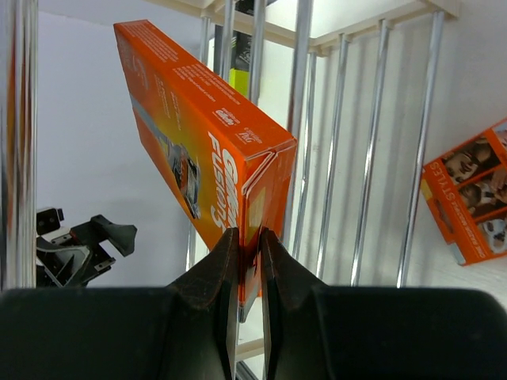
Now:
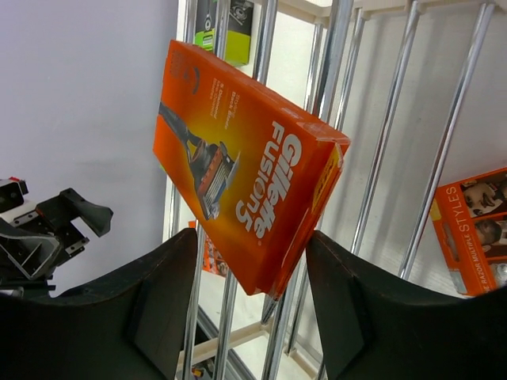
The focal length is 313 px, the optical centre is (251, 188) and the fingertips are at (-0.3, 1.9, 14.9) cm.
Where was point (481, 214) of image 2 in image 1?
[462, 180]
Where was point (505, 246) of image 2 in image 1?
[487, 205]
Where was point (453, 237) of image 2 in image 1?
[445, 210]
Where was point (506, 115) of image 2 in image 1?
[472, 96]
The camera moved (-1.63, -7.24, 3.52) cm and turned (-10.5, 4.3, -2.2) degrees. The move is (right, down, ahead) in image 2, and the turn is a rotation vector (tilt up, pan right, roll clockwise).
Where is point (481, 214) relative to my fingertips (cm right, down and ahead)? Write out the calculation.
Match in image 1: (462, 180)
Lens distortion: small
Without the rotation = (462, 180) rotated by (10.5, -4.3, 2.2) degrees = (434, 131)
Shift in y = 131 - 214 = -83 px
Pixels from centre = 131 - 188 = -57 px
Depth = (focal length · move down - pixels from centre · move ahead) / shift = (313 · (-7.24) - (-57) · 3.52) / (-83) = (-2266.12 - (-200.64)) / (-83) = -2065.48 / (-83) = 24.9 cm
Right of the camera ≈ 18.5 cm
Down from the camera ≈ 2.0 cm
From the fingertips = (right, down, depth) - fingertips = (18.5, 2.0, 24.9) - (-0.3, 1.9, 14.9) = (18.8, 0.1, 10.0) cm
Is that point where the fingertips would close? no
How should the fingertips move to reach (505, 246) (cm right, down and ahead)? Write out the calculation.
Match in image 1: (487, 205)
Lens distortion: small
Without the rotation = (487, 205) rotated by (10.5, -4.3, 2.2) degrees = (453, 156)
Shift in y = 156 - 246 = -90 px
Pixels from centre = 156 - 188 = -32 px
Depth = (focal length · move down - pixels from centre · move ahead) / shift = (313 · (-7.24) - (-32) · 3.52) / (-90) = (-2266.12 - (-112.64)) / (-90) = -2153.48 / (-90) = 23.9 cm
Right of the camera ≈ 19.7 cm
Down from the camera ≈ 4.5 cm
From the fingertips = (right, down, depth) - fingertips = (19.7, 4.5, 23.9) - (-0.3, 1.9, 14.9) = (20.0, 2.6, 9.0) cm
Is that point where the fingertips would close? no
